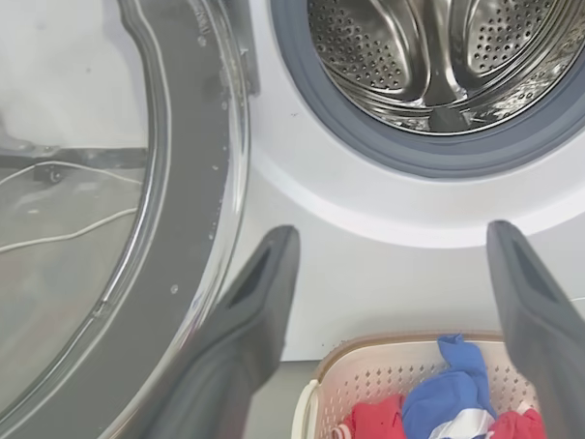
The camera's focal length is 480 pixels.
Report the depth value at the spot at pixel (286, 21). Round it. Don't use digits. Forty-two centimetres
how far behind the spot at pixel (36, 348), depth-wise, is the spot at pixel (438, 424)? Round it. Don't use digits. Seventeen centimetres
Estimate the distance from the camera to the spot at pixel (238, 39). Round it. Don't use digits. Forty-four centimetres
What's the camera's distance to the spot at pixel (309, 73)? Round it. Don't use digits. Forty-five centimetres
